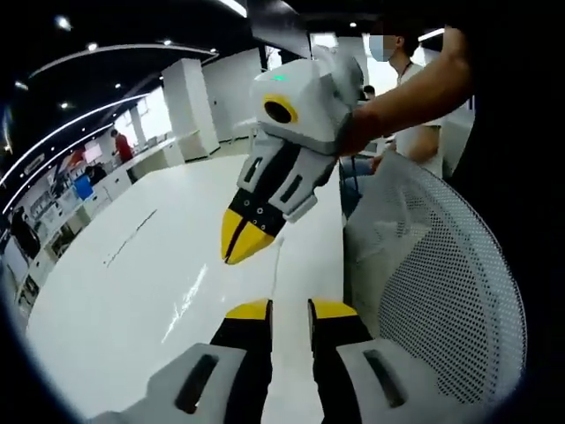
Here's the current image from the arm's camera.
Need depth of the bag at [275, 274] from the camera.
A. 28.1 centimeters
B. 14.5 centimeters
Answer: A.
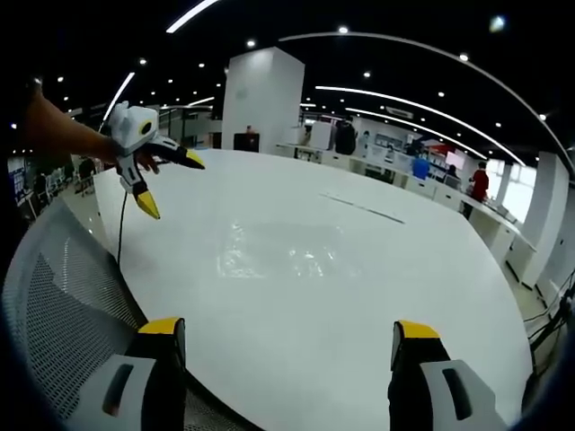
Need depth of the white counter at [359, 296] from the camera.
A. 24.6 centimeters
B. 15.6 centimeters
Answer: A.
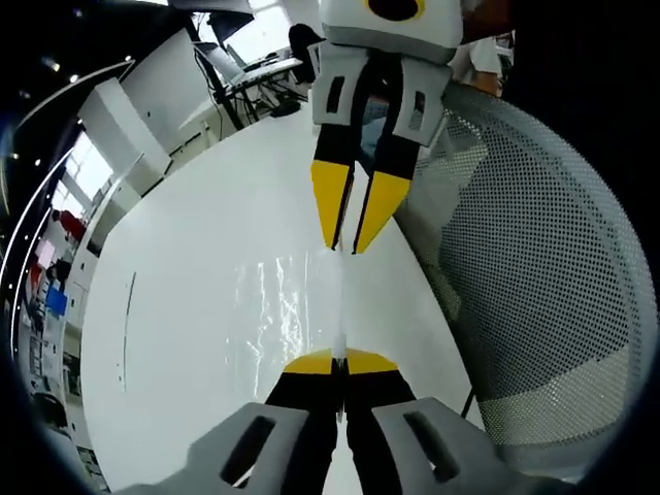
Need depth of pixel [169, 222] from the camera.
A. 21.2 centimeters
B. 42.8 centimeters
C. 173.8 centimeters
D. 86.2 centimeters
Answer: B.
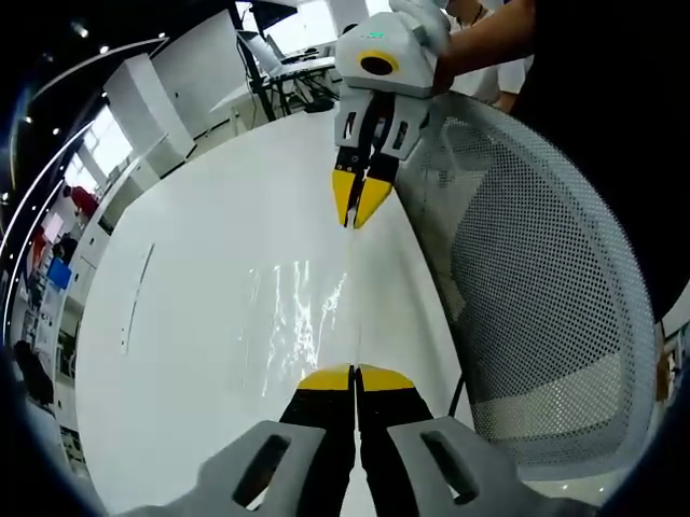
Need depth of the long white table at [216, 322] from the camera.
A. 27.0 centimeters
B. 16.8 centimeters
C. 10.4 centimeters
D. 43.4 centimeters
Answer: A.
